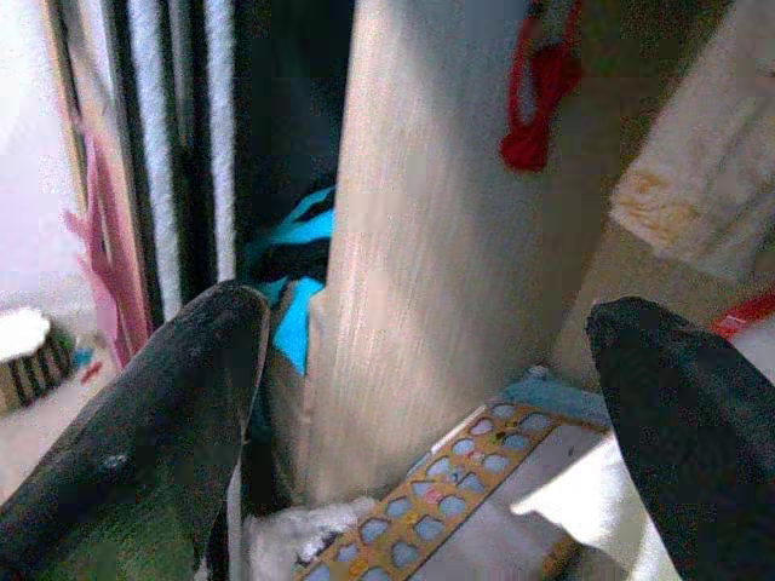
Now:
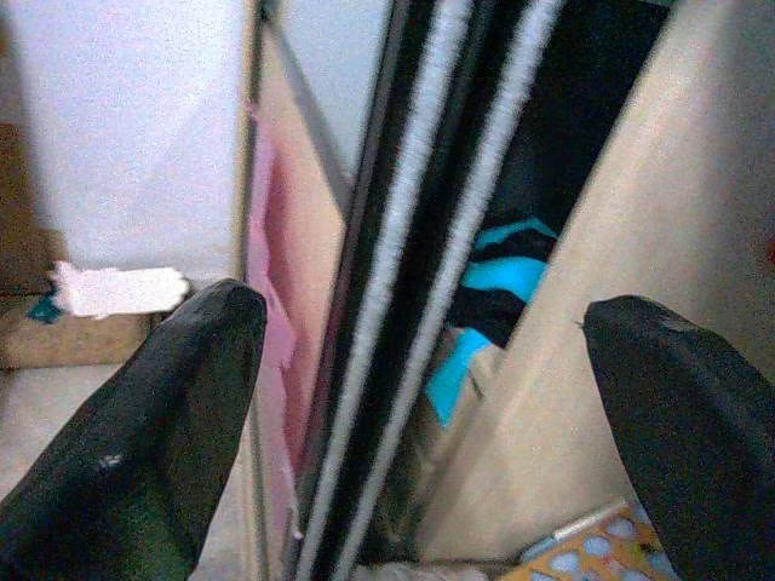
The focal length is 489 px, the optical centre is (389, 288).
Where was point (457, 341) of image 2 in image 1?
[294, 294]
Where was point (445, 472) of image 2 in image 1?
[313, 414]
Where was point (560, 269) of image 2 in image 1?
[344, 194]
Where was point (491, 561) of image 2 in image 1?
[381, 486]
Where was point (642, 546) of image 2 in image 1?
[498, 435]
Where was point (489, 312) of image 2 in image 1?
[316, 260]
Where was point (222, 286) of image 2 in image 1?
on the gripper
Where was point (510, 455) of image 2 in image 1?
[359, 380]
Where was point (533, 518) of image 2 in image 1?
[406, 438]
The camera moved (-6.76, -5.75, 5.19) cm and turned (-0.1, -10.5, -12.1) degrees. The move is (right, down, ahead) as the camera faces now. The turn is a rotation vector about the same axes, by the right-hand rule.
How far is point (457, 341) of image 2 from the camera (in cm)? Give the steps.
Same point in image 1: (294, 294)
Lens distortion: small
With the camera's turn undone = (294, 294) rotated by (0.1, 10.5, 12.1) degrees = (385, 283)
Parallax in x = 385 - 457 = -72 px
Pixels from centre = 385 - 389 = -4 px
Depth = (focal length * move right - pixels from centre * move ahead) / parallax = (489 * (-6.76) - (-4) * 5.19) / (-72) = (-3305.64 - (-20.76)) / (-72) = -3284.88 / (-72) = 45.6 cm
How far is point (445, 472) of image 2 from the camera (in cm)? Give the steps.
Same point in image 1: (313, 414)
Lens distortion: small
With the camera's turn undone = (313, 414) rotated by (0.1, 10.5, 12.1) degrees = (378, 402)
Parallax in y = 402 - 472 = -70 px
Pixels from centre = 402 - 288 = 114 px
Depth = (focal length * move down - pixels from centre * move ahead) / parallax = (489 * (-5.75) - 114 * 5.19) / (-70) = (-2811.75 - 591.66) / (-70) = -3403.41 / (-70) = 48.6 cm
